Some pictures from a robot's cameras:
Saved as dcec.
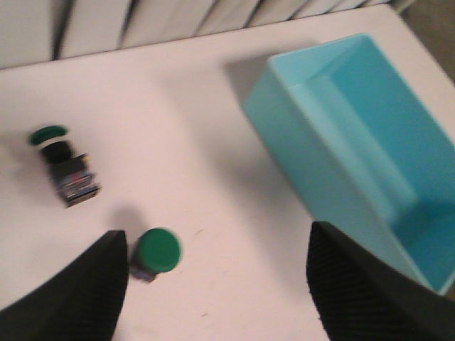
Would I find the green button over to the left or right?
left
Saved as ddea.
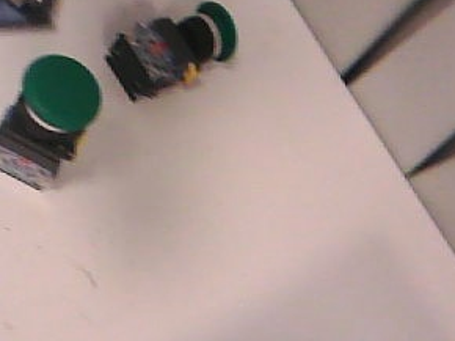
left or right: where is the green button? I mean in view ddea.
left
